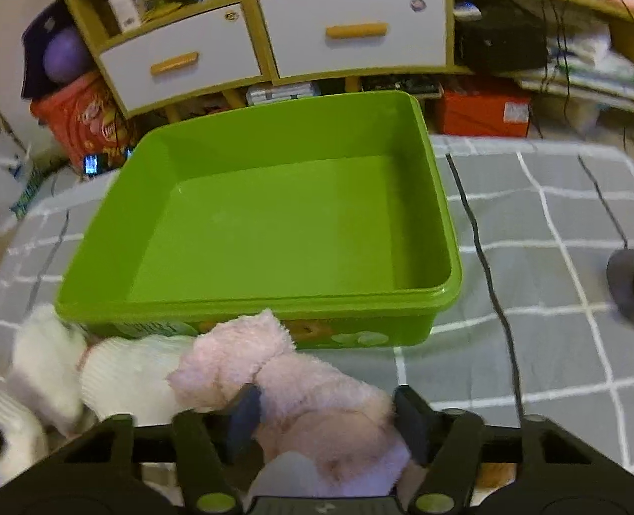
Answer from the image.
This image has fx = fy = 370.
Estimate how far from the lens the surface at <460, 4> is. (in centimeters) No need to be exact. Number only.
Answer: 61
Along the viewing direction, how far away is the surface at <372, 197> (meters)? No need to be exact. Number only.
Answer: 0.30
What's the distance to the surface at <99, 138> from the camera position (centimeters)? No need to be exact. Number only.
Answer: 92
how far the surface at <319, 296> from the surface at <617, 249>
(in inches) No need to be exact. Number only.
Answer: 10
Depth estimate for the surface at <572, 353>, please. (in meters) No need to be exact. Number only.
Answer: 0.19
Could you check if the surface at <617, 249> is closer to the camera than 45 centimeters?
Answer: Yes.
